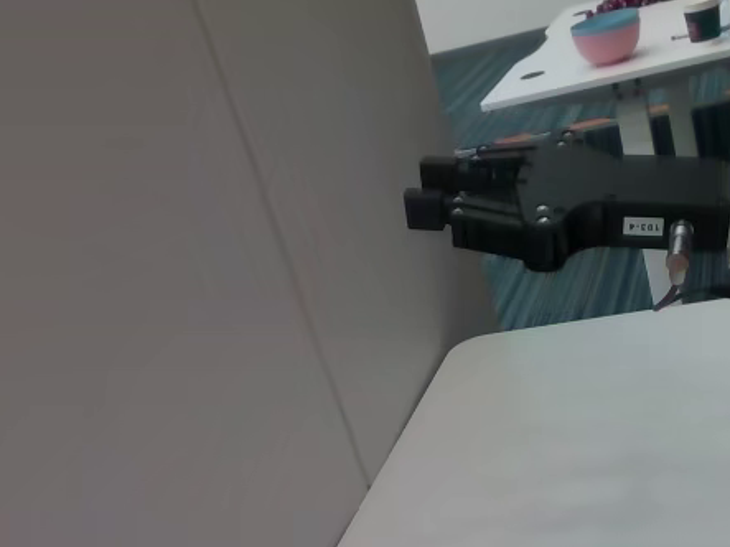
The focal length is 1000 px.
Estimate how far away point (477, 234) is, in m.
0.41
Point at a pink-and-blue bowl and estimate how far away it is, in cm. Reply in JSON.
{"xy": [603, 38], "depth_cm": 180.2}
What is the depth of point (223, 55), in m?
0.56
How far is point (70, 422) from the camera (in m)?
0.42
